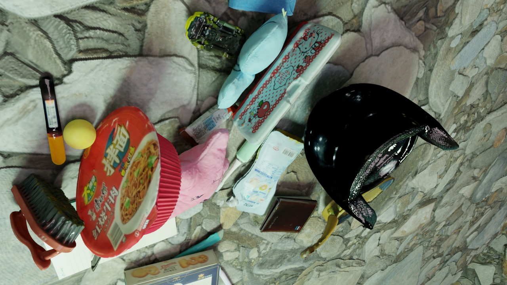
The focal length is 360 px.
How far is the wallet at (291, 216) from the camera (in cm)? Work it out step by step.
Endpoints: (260, 230), (316, 201)
Physical span ~ 14.4 cm
Apparent span = sqrt((316 - 260)**2 + (230 - 201)**2) = 63 px
Distance from the camera = focal length * physical span / apparent span = 360 * 14.4 / 63 = 82.3 cm
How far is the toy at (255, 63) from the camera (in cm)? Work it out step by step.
Endpoints: (287, 20), (218, 95)
Physical span ~ 15.1 cm
Apparent span = sqrt((287 - 218)**2 + (95 - 20)**2) = 102 px
Distance from the camera = focal length * physical span / apparent span = 360 * 15.1 / 102 = 53.3 cm
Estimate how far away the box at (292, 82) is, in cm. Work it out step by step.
Endpoints: (326, 27), (243, 135)
Physical span ~ 21.5 cm
Apparent span = sqrt((326 - 243)**2 + (135 - 27)**2) = 136 px
Distance from the camera = focal length * physical span / apparent span = 360 * 21.5 / 136 = 56.9 cm
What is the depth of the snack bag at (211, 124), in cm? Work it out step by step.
Endpoints: (185, 140), (235, 105)
Physical span ~ 10.0 cm
Apparent span = sqrt((235 - 185)**2 + (140 - 105)**2) = 61 px
Distance from the camera = focal length * physical span / apparent span = 360 * 10.0 / 61 = 59.0 cm
